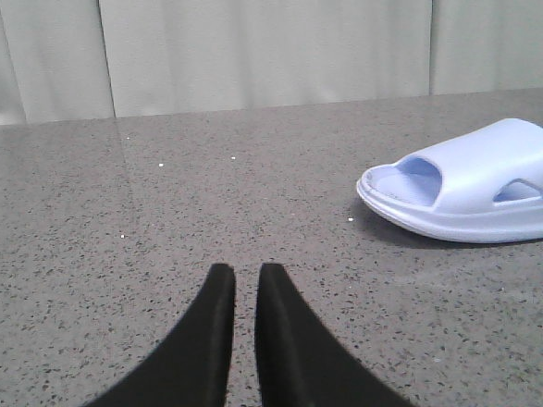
How far are the fingers' ends from the slipper at pixel (472, 187), in cm? Answer: 21.7 cm
